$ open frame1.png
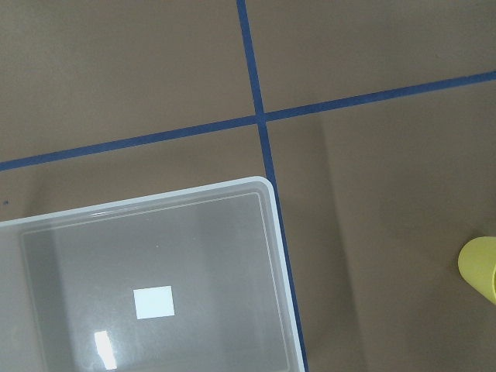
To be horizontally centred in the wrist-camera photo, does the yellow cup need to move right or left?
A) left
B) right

A

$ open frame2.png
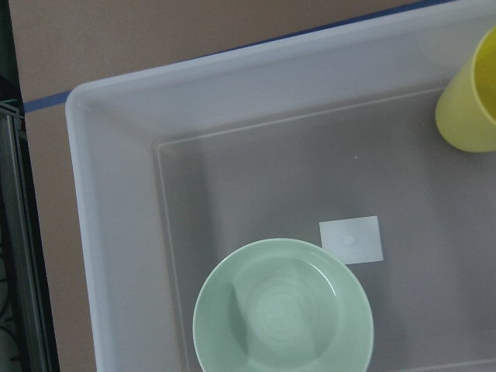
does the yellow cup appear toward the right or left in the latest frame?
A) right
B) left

A

